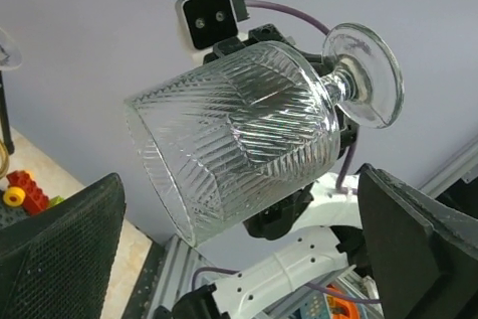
Report the distance the point @ (240, 139) lies ahead of the fingertips along the gripper's heading. (Unit: mm) Format: JSON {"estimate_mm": 18}
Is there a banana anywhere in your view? No, there is no banana in view.
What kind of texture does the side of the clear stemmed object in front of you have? ridged lines in angled patterns
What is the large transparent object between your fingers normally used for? holding drinks or desserts
Which direction and how far sideways to align the fingertips with the point @ (240, 139) in mm? Format: JSON Count right as positive. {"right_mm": -2}
